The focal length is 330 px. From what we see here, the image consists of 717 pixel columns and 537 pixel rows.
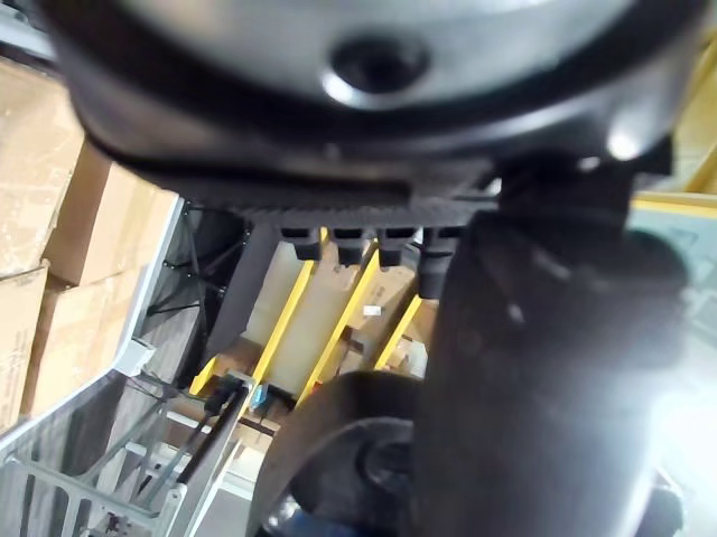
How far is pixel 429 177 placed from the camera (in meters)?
0.052

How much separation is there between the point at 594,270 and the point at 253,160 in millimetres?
51

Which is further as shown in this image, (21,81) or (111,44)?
(21,81)

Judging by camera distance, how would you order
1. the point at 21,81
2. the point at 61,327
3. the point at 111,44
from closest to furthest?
the point at 111,44 < the point at 21,81 < the point at 61,327

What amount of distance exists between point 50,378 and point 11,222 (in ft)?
0.966

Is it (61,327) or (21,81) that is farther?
(61,327)

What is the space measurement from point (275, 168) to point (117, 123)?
0.024 meters

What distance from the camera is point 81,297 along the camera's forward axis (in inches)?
18.75

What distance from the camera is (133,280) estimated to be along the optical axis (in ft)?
1.934

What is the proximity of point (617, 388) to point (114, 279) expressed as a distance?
661 mm

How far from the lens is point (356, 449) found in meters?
0.097

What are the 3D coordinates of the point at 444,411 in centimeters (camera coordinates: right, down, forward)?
(1.2, 2.1, 5.6)

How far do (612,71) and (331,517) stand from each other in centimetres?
12.0

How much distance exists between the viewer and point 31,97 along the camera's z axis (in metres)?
0.287

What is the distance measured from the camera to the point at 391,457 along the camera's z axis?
10.0cm

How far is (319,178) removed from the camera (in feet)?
0.176

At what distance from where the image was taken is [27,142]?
0.987ft

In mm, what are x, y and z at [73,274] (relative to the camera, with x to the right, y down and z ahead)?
(-405, -17, 448)

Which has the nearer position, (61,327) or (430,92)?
(430,92)

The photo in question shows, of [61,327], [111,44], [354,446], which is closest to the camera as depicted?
[111,44]

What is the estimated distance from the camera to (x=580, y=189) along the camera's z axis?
4.8cm

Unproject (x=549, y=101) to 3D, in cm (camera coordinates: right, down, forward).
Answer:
(2.2, -2.4, 4.2)
